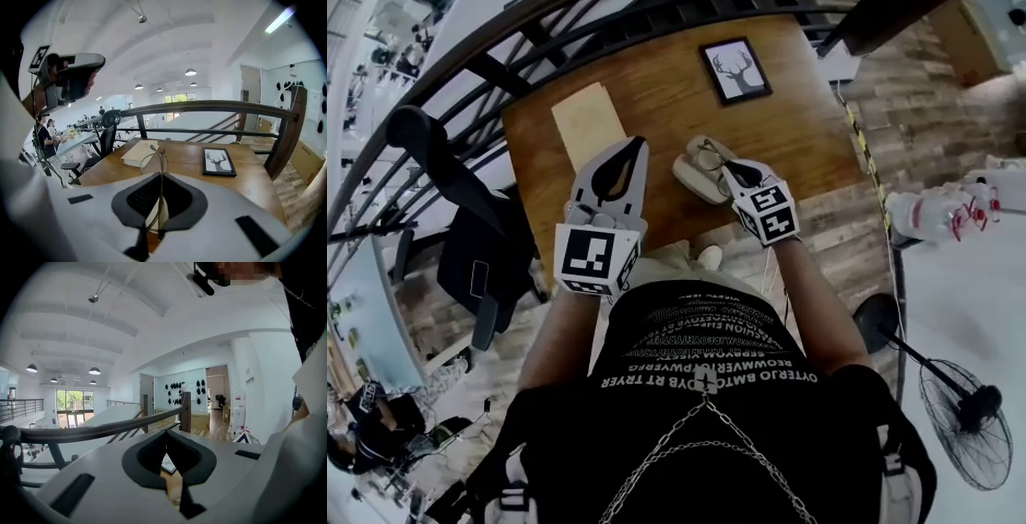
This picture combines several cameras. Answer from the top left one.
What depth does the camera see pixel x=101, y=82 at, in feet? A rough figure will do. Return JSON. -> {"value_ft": 11}
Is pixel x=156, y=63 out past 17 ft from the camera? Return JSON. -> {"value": false}
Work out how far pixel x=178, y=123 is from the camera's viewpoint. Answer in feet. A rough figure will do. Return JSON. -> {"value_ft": 7}
